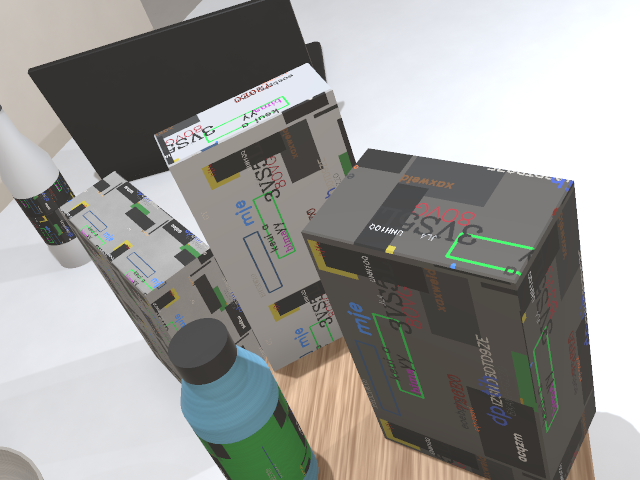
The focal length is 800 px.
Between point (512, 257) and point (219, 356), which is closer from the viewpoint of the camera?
point (512, 257)

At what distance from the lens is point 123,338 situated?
0.874 m

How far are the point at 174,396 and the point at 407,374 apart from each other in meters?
0.455

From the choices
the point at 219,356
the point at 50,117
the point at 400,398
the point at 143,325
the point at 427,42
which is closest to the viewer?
the point at 219,356

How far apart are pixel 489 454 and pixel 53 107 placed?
77.0 cm

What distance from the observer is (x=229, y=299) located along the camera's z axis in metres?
0.638

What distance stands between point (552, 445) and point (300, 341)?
18.2 cm

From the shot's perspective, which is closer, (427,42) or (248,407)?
(248,407)

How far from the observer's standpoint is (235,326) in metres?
0.654

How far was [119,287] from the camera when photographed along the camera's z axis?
69.9 cm

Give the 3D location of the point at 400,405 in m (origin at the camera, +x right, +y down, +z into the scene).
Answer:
(0.041, 0.085, 0.414)

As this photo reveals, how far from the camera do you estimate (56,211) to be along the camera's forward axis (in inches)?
36.93

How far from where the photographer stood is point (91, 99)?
3.241ft

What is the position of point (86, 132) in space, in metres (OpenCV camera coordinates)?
(-0.298, -0.137, 1.025)

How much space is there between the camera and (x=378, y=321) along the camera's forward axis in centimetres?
36.6

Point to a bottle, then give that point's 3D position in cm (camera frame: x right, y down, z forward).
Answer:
(238, 407), at (-3.9, 8.0, 38.2)

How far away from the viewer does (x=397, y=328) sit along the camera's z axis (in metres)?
0.362

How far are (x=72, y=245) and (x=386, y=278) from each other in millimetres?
712
